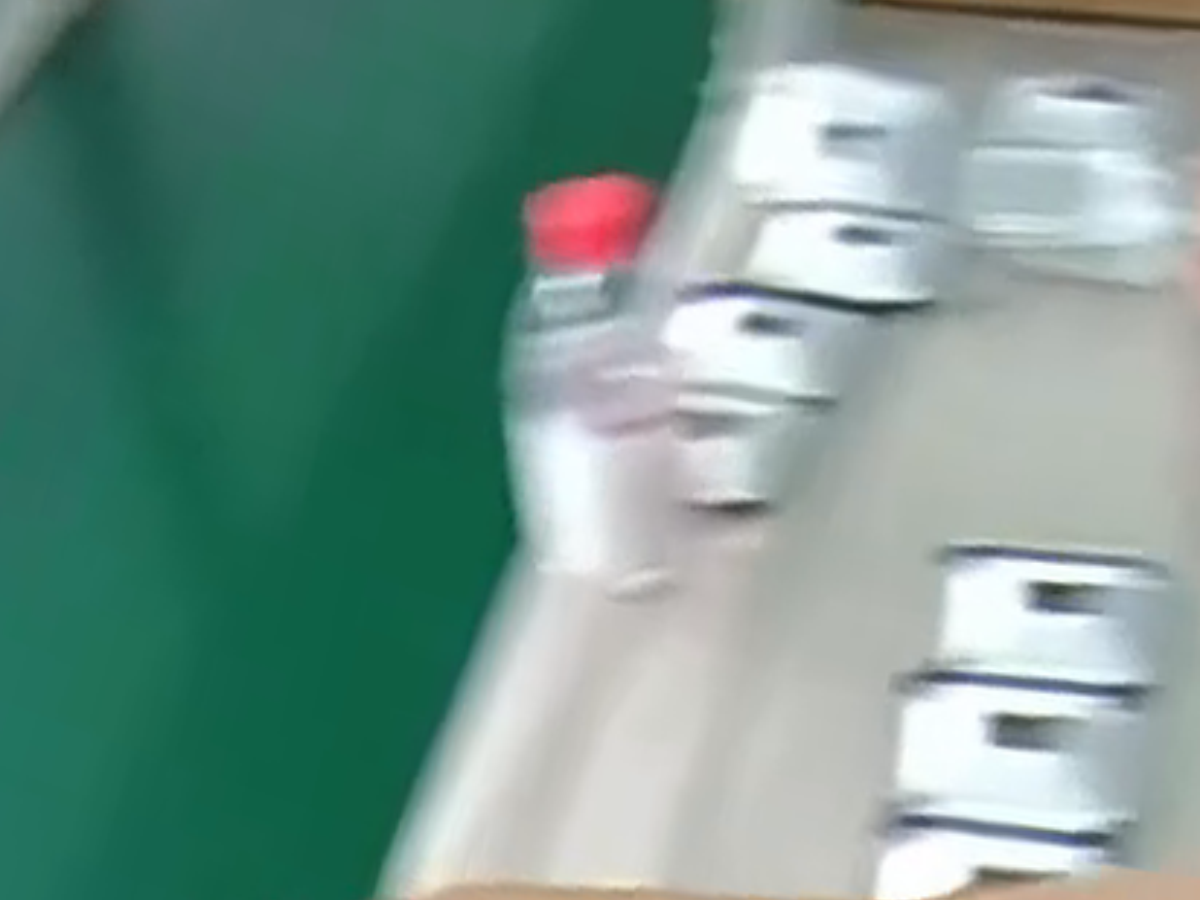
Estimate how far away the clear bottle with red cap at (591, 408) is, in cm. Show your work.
Edges: (577, 177), (610, 590)
True span ≈ 15.9 cm
Span in pixels = √((610 − 577)² + (590 − 177)²) = 414 px
Focal length ≈ 2210 px
Depth = focal length × true span ÷ span in pixels = 2210 × 15.9 ÷ 414 = 84.9 cm
